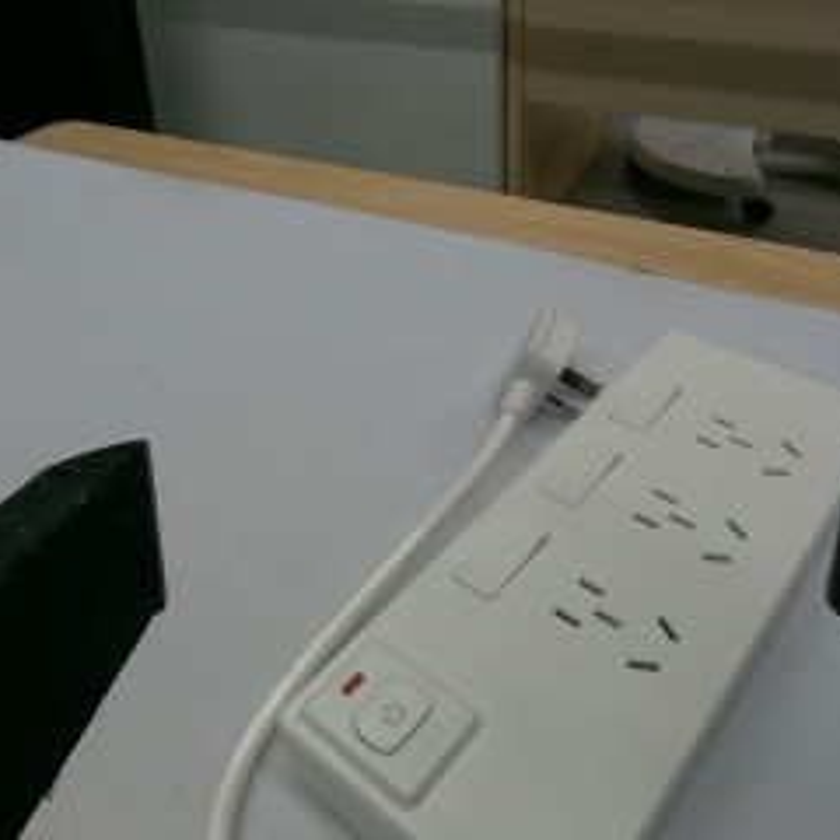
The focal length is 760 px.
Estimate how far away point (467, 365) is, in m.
0.336
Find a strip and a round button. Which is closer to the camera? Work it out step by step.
Strip: at (617, 579), depth ≈ 21.4 cm
Round button: at (390, 726), depth ≈ 18.3 cm
Depths: 18.3 < 21.4
Closer: round button
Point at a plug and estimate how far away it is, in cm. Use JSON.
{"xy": [554, 372], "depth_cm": 28.3}
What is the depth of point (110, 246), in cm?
44.0
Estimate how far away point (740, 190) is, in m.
1.633
